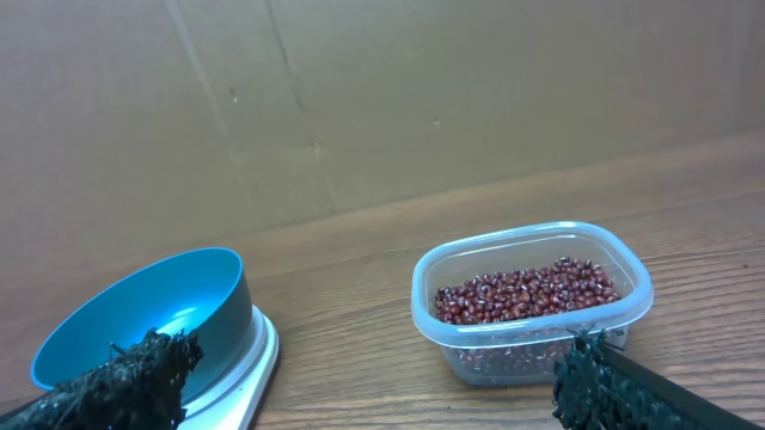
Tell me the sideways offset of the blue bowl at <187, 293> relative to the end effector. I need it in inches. 8.0 inches to the left.
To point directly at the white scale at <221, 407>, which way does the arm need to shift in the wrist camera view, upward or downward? Down.
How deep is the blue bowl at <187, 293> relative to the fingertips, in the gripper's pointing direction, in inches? Around 10.2 inches.
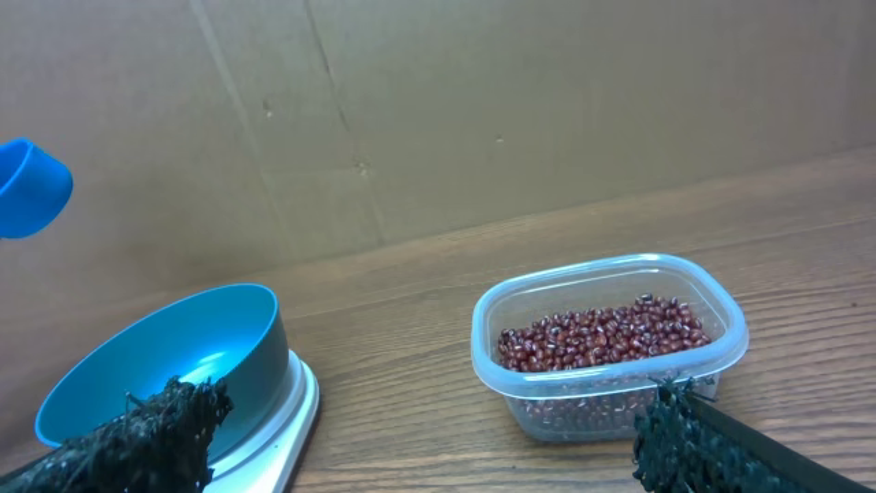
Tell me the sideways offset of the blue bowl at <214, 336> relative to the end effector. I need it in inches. 8.0 inches to the left.
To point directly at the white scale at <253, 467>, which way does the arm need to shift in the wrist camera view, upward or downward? Down.
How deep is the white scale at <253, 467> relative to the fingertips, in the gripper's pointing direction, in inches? Around 5.6 inches.
